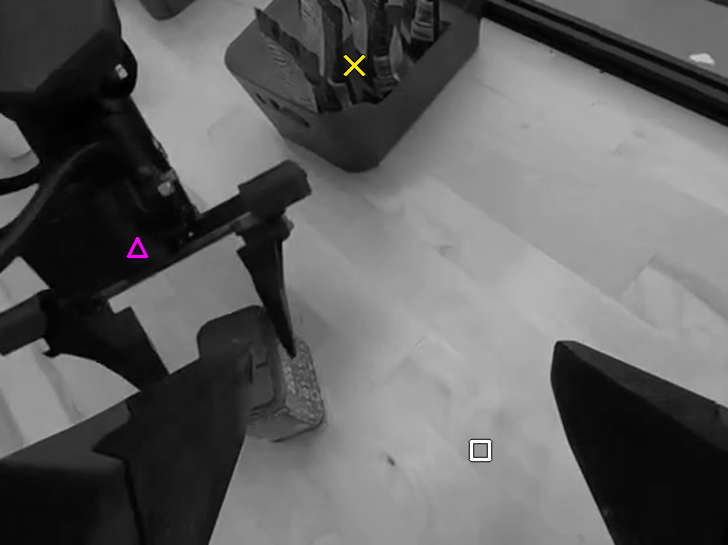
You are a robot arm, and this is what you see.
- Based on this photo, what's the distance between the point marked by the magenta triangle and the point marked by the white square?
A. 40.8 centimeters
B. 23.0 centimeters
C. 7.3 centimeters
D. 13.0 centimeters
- B.
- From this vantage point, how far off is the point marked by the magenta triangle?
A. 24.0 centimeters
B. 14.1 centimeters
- A.
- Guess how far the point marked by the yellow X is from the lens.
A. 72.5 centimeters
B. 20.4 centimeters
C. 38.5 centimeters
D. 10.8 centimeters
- C.
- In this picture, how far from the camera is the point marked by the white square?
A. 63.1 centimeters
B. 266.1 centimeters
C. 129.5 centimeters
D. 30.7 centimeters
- D.
